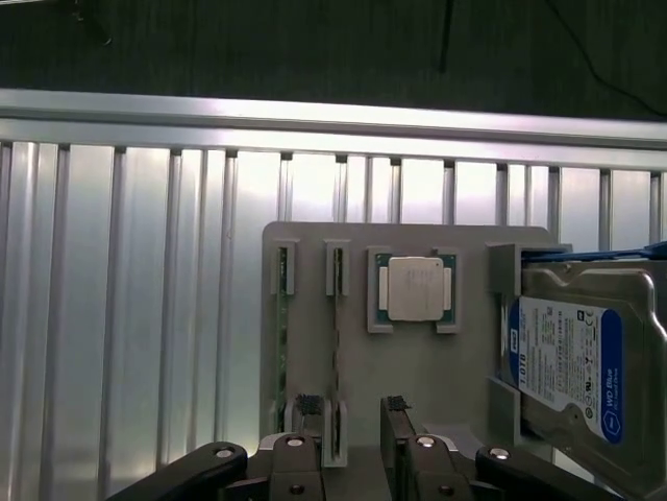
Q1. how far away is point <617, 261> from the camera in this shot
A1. 180 millimetres

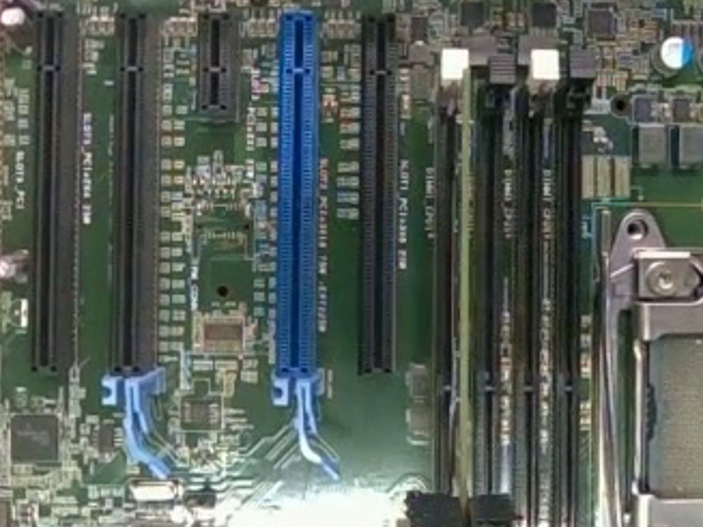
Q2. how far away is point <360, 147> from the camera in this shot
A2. 218 millimetres

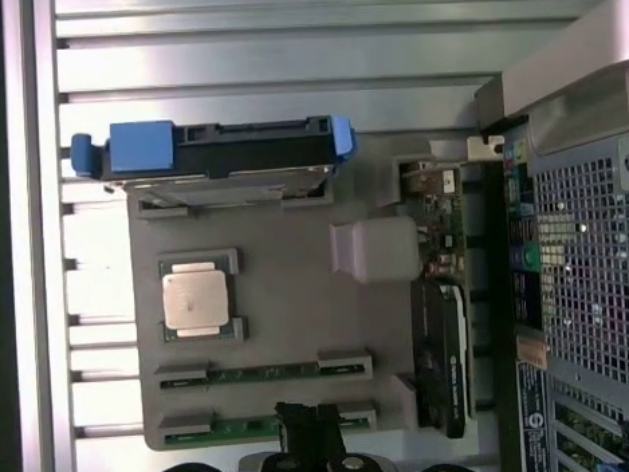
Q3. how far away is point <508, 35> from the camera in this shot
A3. 396 millimetres

